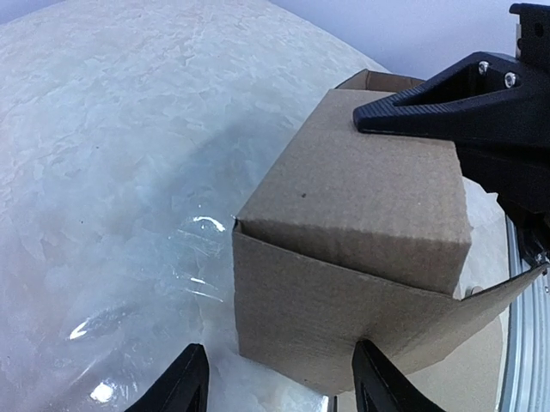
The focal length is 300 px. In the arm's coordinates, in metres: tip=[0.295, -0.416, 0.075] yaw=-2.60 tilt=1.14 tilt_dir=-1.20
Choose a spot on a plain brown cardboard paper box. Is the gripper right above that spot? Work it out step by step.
Plain brown cardboard paper box: pixel (352, 232)
Going straight down, the gripper lands at: (239, 374)
Offset right in the image ~ 0.001 m
Offset up in the image ~ 0.018 m
Image right, in the arm's axes = (cos(yaw), sin(yaw)) = (cos(-2.60), sin(-2.60)) = (-0.857, -0.516)
Image up, in the arm's axes = (-sin(yaw), cos(yaw)) = (0.516, -0.857)
Move = offset right * image right + offset up * image up = 0.001 * (-0.857, -0.516) + 0.018 * (0.516, -0.857) = (0.008, -0.016) m
New position = tip + move = (0.295, -0.416) + (0.008, -0.016) = (0.303, -0.432) m
Distance to move = sqrt(0.008**2 + (-0.016)**2) = 0.018 m
Lined up (within 0.02 m)? 0.018 < 0.02, so yes
